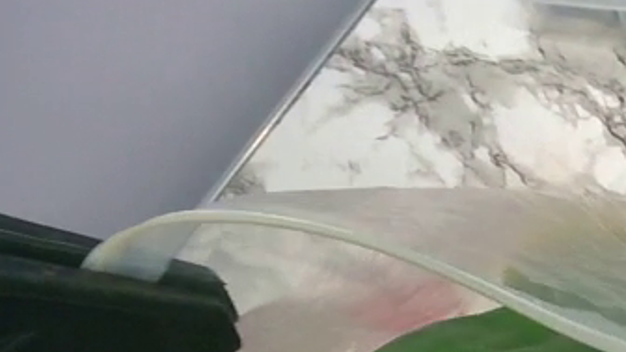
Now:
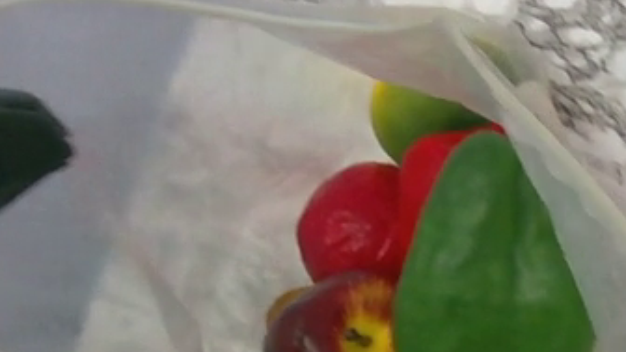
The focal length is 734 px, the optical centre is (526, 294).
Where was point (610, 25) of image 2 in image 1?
out of view
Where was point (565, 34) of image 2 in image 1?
out of view
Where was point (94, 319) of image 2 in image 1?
out of view
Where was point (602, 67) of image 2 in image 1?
out of view
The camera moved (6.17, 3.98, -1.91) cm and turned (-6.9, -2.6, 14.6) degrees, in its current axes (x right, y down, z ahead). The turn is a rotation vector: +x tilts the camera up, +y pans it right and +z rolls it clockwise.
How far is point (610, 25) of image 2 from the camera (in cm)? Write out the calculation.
Match in image 1: out of view, so can't triangulate
Depth by eye ~ 37.1 cm
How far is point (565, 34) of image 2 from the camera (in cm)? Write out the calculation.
Match in image 1: out of view, so can't triangulate
Depth by eye ~ 38.3 cm
